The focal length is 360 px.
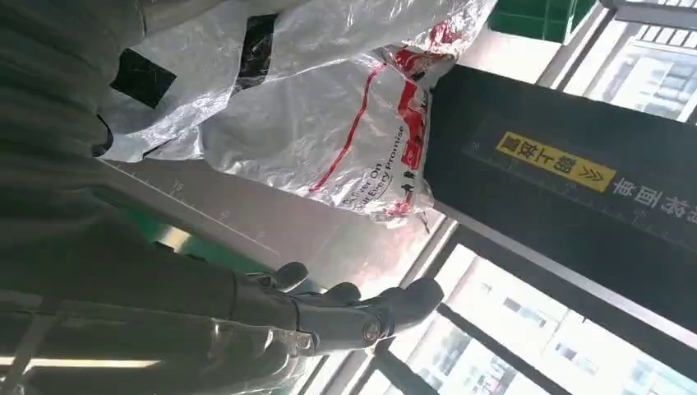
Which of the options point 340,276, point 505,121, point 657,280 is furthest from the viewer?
point 340,276

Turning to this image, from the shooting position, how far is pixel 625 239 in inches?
9.77

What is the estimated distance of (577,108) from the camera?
0.971 feet

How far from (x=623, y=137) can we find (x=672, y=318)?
133 millimetres

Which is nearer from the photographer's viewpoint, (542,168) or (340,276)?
(542,168)

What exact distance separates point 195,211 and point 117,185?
5.7cm

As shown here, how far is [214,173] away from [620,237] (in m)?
0.29

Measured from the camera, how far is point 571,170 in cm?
28.0

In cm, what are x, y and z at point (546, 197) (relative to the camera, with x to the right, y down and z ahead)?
(15.7, -0.2, 28.1)

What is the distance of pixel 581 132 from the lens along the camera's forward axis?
287 mm

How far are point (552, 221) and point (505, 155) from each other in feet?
0.23

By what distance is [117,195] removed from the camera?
8.38 inches

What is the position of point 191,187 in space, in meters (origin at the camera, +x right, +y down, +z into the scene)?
(-0.109, -0.009, 0.245)

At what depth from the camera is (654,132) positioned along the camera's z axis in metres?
0.26

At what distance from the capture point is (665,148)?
0.844 ft

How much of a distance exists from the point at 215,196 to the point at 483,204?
0.713 feet

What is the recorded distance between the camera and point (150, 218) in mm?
236

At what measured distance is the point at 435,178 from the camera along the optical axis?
33.1 centimetres

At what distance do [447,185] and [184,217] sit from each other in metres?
0.22

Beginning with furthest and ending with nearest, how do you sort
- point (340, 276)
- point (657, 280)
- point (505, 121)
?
point (340, 276) > point (505, 121) > point (657, 280)

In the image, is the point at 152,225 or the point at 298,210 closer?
the point at 152,225

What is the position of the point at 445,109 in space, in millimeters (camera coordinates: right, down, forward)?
(96, -90, 352)
